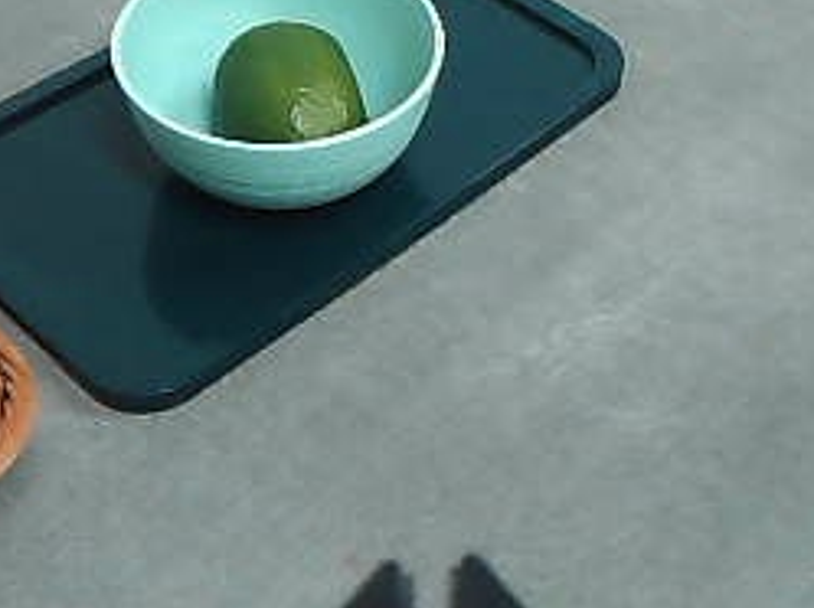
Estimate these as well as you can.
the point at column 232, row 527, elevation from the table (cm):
0.0
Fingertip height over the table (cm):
28.7
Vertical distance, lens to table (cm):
39.6
